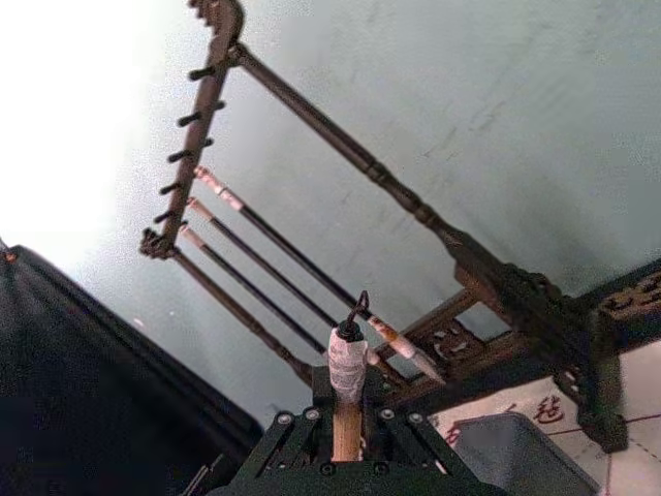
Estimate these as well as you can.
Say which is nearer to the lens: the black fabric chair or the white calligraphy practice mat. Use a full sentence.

Between the black fabric chair and the white calligraphy practice mat, the one that comes first in depth is the white calligraphy practice mat.

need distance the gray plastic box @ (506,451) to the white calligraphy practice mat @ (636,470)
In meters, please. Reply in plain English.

Straight-line distance, the gray plastic box @ (506,451) to the white calligraphy practice mat @ (636,470): 0.069 metres.

